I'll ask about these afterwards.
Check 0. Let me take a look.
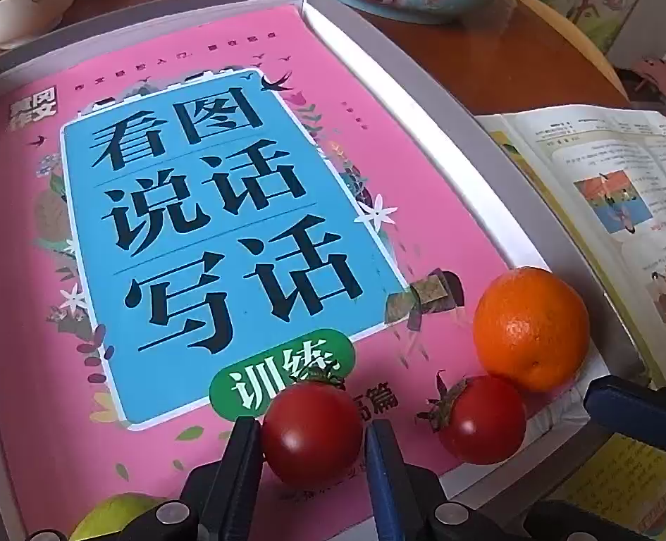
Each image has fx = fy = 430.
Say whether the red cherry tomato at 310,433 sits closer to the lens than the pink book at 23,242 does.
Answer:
Yes
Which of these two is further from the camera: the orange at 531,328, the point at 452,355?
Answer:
Seen from the camera, of the orange at 531,328 and the point at 452,355 the further one is the point at 452,355.
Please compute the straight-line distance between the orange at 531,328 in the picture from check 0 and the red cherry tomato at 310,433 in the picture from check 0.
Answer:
The distance of the orange at 531,328 in the picture from check 0 from the red cherry tomato at 310,433 in the picture from check 0 is about 74 millimeters.
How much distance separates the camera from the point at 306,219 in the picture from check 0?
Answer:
The range from the camera to the point at 306,219 in the picture from check 0 is 174 millimeters.
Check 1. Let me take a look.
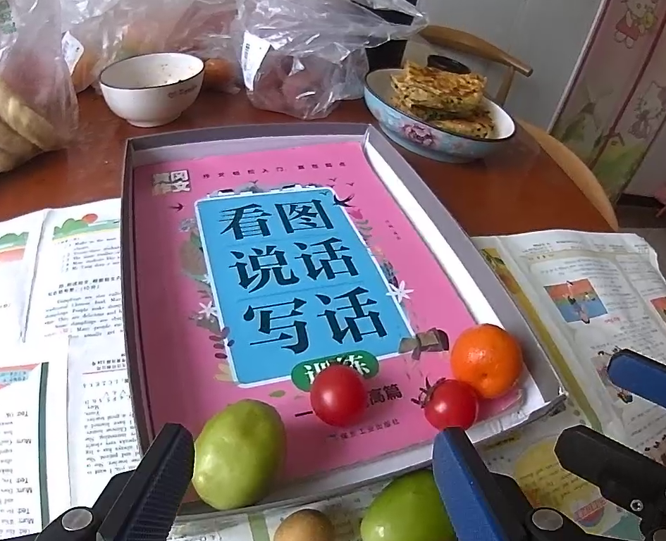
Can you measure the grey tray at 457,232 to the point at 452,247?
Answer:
The distance separating the grey tray at 457,232 and the point at 452,247 is roughly 13 millimeters.
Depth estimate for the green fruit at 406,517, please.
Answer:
From the viewpoint of this photo, the green fruit at 406,517 is 159 millimeters away.
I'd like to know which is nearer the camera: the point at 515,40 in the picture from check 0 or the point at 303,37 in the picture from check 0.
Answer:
Comparing how far the point at 515,40 in the picture from check 0 and the point at 303,37 in the picture from check 0 are from the camera, the nearer is the point at 303,37 in the picture from check 0.
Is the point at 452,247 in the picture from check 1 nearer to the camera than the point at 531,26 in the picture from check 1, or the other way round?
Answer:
From the camera's viewpoint, the closer of the point at 531,26 in the picture from check 1 and the point at 452,247 in the picture from check 1 is the point at 452,247 in the picture from check 1.
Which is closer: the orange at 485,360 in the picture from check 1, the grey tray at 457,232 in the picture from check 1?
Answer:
The orange at 485,360 in the picture from check 1 and the grey tray at 457,232 in the picture from check 1 differ in depth, and the closer of them is the orange.
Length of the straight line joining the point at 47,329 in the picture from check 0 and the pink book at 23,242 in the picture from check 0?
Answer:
The distance separating the point at 47,329 in the picture from check 0 and the pink book at 23,242 in the picture from check 0 is roughly 46 millimeters.
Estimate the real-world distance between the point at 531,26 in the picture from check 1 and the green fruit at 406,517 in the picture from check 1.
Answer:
The real-world distance between the point at 531,26 in the picture from check 1 and the green fruit at 406,517 in the picture from check 1 is approximately 1574 millimeters.
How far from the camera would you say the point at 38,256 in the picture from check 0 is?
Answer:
The point at 38,256 in the picture from check 0 has a depth from the camera of 148 millimeters.
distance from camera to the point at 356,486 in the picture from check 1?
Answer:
The point at 356,486 in the picture from check 1 is at a depth of 165 millimeters.
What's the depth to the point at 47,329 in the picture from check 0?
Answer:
Seen from the camera, the point at 47,329 in the picture from check 0 lies at a depth of 134 millimeters.
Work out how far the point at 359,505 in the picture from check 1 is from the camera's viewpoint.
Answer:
In camera coordinates, the point at 359,505 in the picture from check 1 has a depth of 196 millimeters.
